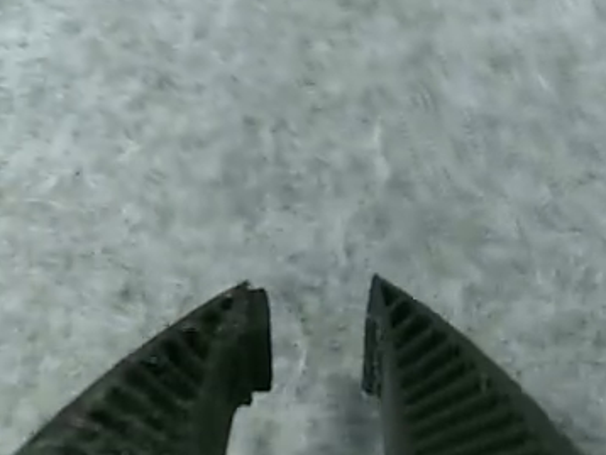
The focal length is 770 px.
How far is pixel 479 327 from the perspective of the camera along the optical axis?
143 mm

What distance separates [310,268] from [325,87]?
0.036 metres

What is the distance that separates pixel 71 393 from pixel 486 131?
9.6 cm

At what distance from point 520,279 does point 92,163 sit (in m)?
0.088

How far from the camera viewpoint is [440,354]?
0.372 feet

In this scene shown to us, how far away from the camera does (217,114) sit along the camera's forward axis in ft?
0.509

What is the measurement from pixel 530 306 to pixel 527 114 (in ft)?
0.121

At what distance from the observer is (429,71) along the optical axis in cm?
15.0

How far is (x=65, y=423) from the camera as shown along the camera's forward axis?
97mm

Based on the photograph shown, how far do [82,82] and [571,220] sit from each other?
0.334ft

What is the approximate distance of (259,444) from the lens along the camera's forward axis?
0.480 feet

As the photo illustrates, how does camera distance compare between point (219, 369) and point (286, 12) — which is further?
point (286, 12)

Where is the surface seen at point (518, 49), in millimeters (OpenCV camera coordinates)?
(42, -35, 148)

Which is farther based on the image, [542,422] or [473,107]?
[473,107]

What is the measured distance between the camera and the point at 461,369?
0.111 m

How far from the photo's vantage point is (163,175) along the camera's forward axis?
0.510 feet

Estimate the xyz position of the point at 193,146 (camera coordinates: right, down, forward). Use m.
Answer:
(-0.022, -0.016, 0.155)

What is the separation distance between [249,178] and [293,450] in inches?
2.08

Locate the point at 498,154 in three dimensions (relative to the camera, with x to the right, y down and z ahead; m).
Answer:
(0.038, -0.014, 0.146)

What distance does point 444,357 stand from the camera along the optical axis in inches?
4.49

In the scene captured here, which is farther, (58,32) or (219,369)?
(58,32)
